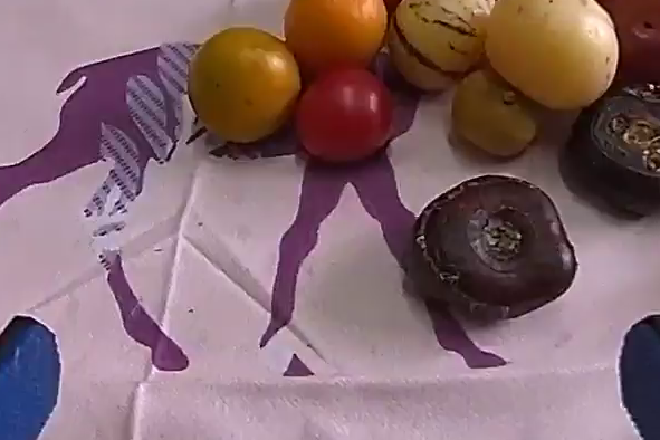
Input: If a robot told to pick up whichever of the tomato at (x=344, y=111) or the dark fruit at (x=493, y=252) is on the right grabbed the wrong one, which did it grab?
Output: The tomato
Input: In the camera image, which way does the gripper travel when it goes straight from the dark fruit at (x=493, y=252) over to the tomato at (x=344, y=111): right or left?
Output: Left
